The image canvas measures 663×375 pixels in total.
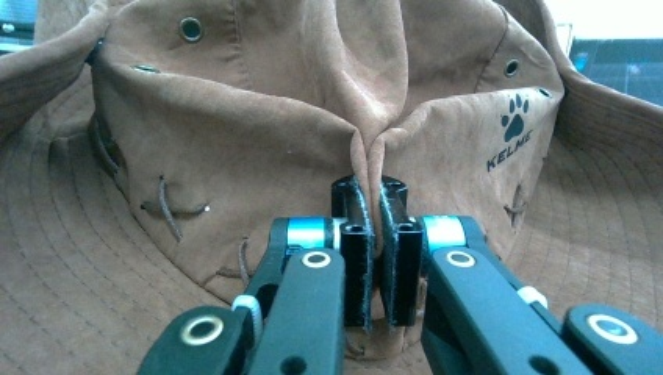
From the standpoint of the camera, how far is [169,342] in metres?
0.050

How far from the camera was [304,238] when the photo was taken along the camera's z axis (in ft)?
0.275

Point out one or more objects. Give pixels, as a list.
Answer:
- paw-print logo (512, 125)
